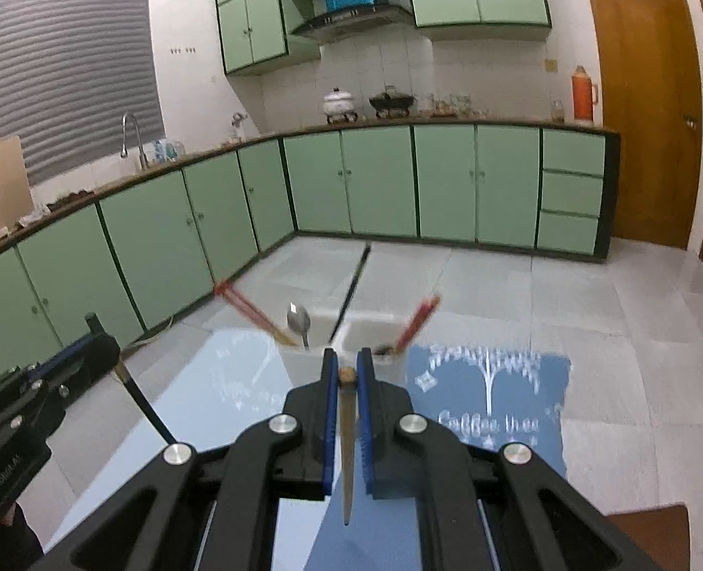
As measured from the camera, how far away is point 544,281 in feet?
5.11

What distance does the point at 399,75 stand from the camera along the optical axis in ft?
6.76

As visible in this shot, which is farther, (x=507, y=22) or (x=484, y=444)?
(x=507, y=22)

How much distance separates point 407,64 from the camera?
1990mm

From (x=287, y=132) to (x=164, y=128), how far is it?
0.86m

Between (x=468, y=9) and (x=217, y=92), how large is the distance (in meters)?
1.89

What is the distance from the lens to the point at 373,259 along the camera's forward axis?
2000 millimetres

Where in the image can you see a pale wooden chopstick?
(348, 467)

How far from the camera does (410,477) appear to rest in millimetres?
67

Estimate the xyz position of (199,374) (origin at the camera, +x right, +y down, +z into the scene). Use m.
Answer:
(-0.255, 0.152, 0.514)

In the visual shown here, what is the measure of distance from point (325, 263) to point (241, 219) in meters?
0.58

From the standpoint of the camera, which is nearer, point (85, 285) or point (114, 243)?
point (85, 285)

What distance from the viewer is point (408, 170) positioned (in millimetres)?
1890

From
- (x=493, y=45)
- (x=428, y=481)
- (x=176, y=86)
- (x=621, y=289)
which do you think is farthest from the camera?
(x=176, y=86)

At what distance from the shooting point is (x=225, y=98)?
2.24 m

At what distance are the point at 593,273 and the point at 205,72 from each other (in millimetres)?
2937

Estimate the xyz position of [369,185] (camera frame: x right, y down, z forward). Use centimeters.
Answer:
(11.5, -62.7, 205.8)

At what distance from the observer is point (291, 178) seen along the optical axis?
7.490 ft
